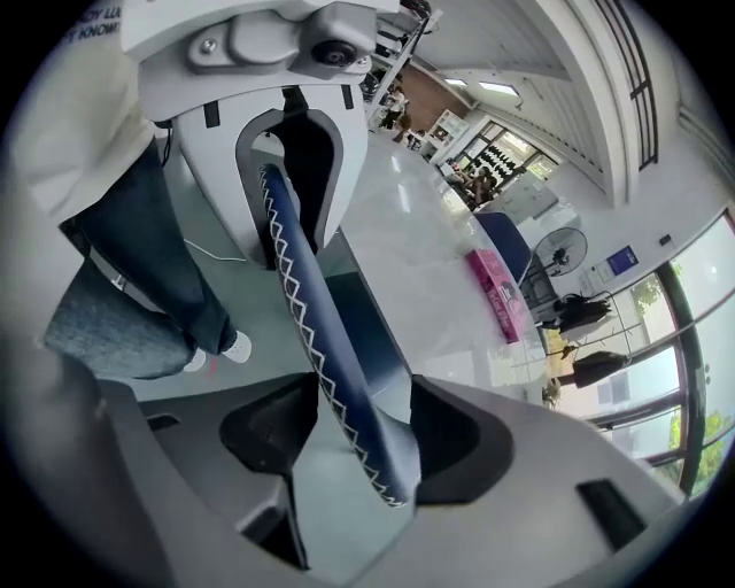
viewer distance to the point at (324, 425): 0.70 m
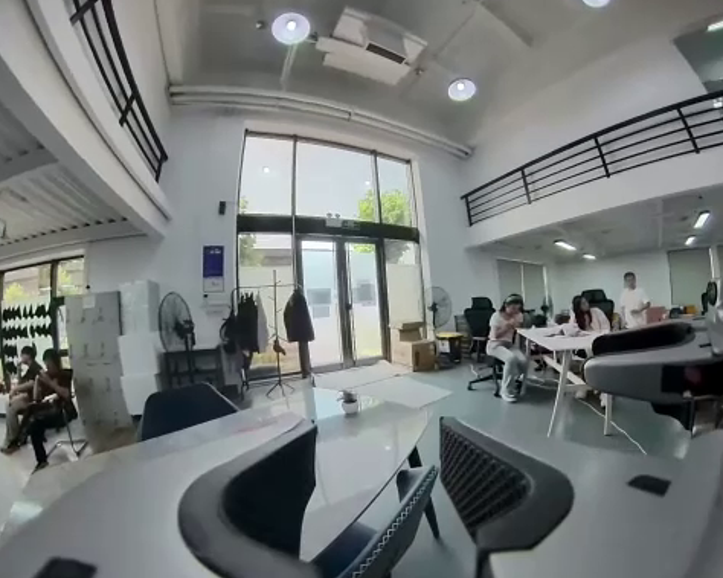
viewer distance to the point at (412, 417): 0.71 m
